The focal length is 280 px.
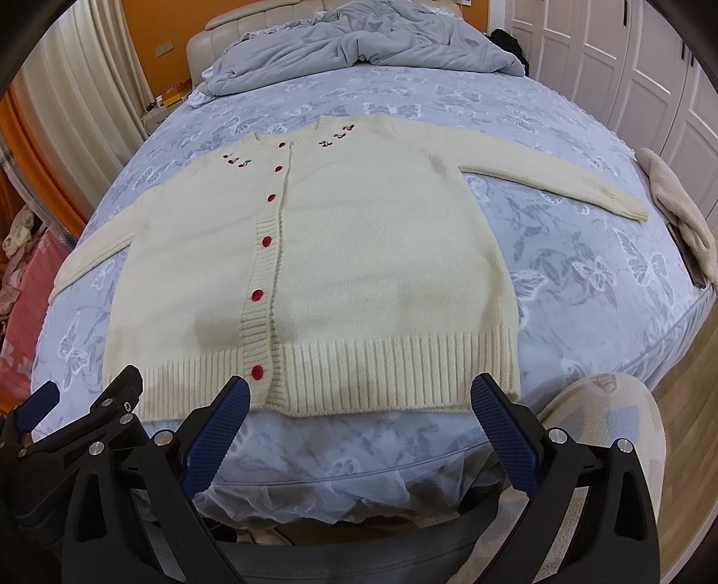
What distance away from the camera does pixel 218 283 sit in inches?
10.86

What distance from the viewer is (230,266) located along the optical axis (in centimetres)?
28.8

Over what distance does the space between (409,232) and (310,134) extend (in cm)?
31.9

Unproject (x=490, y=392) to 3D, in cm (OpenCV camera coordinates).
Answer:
(4.9, 3.4, 9.2)

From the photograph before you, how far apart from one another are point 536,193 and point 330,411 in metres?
0.400

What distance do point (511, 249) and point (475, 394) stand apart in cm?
23.7

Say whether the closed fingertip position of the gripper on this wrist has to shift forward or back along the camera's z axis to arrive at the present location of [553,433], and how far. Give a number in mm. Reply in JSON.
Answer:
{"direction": "back", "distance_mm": 65}

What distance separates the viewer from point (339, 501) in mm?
210

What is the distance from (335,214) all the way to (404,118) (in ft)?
1.095

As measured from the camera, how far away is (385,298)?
0.839 ft

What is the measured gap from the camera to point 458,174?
0.333 meters

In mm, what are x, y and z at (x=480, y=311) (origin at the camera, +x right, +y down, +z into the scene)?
(108, 8, 235)

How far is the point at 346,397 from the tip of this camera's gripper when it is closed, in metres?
0.091

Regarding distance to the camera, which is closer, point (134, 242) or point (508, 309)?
point (508, 309)

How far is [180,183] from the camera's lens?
419 millimetres

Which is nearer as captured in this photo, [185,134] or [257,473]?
[257,473]

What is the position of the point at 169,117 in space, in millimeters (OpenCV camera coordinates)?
(-842, -813, 803)

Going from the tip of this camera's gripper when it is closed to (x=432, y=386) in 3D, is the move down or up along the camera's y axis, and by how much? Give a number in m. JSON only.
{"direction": "down", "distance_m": 0.030}

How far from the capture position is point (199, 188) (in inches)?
15.68

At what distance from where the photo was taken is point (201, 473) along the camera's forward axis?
6.4cm

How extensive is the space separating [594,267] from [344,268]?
313mm

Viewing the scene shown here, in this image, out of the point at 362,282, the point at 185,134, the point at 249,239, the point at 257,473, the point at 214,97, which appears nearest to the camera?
the point at 257,473

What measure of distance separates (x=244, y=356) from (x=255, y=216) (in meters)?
0.183

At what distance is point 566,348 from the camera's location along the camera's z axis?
0.700 feet

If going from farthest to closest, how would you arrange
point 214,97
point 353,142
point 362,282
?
point 214,97 > point 353,142 > point 362,282

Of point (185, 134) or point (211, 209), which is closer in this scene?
point (211, 209)

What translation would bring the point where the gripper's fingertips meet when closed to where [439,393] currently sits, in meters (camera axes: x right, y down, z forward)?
(0.062, 0.035, 0.077)
